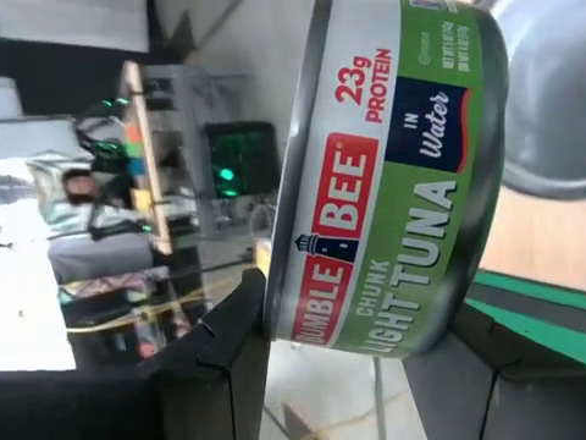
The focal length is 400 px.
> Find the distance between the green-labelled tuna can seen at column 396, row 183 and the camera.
2.8in.
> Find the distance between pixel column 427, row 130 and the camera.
2.7in.
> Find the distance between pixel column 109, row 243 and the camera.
125.7in.
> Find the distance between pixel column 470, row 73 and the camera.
2.8in.
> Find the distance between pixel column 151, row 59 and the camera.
152.4in.
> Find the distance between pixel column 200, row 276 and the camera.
119.2in.
